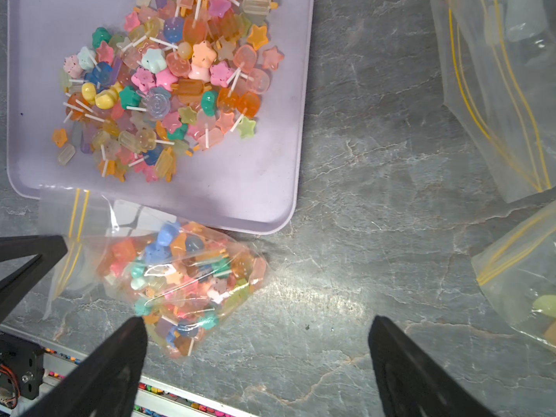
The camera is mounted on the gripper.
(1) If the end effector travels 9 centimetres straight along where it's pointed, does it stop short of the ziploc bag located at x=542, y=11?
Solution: Yes
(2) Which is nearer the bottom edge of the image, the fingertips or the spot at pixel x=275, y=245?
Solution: The fingertips
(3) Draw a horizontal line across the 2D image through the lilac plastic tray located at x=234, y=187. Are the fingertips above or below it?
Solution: Below
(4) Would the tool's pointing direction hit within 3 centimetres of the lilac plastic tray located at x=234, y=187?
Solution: No
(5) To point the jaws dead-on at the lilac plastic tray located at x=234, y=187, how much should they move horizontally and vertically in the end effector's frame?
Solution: Left by 2.3 centimetres and down by 3.6 centimetres
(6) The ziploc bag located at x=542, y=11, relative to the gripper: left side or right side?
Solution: Right
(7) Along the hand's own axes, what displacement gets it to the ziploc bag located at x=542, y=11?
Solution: Right by 23.0 centimetres, up by 11.2 centimetres and forward by 18.6 centimetres
